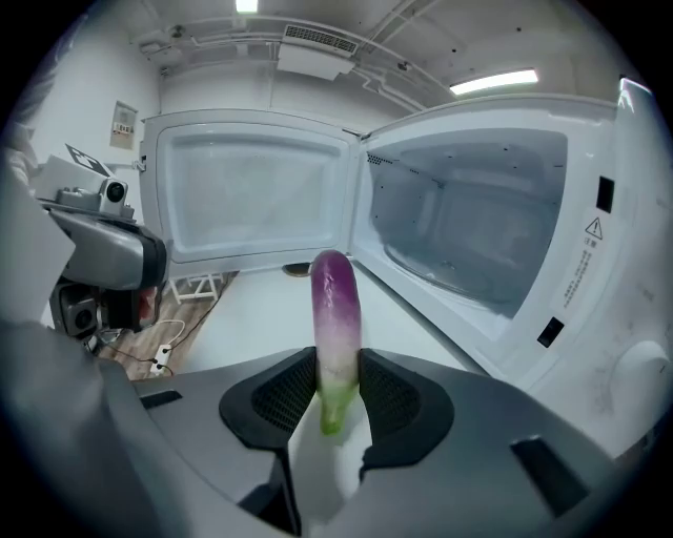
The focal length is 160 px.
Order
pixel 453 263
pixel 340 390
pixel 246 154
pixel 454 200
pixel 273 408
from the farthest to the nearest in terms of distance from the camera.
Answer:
pixel 454 200 > pixel 453 263 > pixel 246 154 > pixel 340 390 > pixel 273 408

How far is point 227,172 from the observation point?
177mm

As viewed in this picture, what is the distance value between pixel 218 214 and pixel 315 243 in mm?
171

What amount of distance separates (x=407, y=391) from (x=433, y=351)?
0.405 feet

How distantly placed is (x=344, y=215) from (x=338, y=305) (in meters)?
0.222

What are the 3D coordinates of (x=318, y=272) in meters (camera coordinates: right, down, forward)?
(-0.016, 0.001, 0.142)

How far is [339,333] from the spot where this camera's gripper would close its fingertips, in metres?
0.013

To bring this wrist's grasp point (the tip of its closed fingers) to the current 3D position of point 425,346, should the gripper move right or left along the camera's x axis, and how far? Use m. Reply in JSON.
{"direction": "right", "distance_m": 0.109}

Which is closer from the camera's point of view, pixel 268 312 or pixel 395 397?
pixel 395 397

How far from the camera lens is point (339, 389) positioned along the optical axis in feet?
0.327

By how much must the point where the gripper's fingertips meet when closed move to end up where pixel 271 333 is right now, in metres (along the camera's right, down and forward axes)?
(-0.063, 0.015, 0.052)

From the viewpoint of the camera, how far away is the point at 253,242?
240mm

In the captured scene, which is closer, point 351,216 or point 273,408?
point 273,408

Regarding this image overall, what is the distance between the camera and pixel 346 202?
287 mm

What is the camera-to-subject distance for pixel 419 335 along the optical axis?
6.83 inches

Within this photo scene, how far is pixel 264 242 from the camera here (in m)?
0.249

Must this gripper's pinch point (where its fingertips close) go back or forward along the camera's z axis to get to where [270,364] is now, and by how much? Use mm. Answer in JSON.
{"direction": "back", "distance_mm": 27}

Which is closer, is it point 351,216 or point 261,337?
point 261,337

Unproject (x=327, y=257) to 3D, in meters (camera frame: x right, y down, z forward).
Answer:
(-0.008, -0.012, 0.148)

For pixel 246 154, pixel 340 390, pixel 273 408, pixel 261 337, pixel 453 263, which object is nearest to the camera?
pixel 273 408

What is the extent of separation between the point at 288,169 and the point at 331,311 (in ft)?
0.738

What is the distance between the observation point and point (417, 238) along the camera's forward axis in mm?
404

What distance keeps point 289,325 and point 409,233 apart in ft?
1.213

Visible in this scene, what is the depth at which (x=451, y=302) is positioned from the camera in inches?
6.01

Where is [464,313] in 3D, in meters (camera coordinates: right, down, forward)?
(0.131, 0.044, 0.134)

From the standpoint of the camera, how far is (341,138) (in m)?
0.220

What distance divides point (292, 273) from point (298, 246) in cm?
5.0
